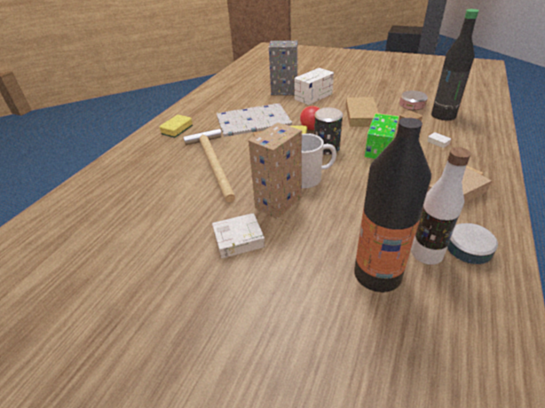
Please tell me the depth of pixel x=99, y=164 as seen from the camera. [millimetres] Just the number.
1023

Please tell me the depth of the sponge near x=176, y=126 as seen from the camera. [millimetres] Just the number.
1119

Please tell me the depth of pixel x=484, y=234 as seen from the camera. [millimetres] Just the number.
699

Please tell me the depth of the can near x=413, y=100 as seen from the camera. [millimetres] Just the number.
1172

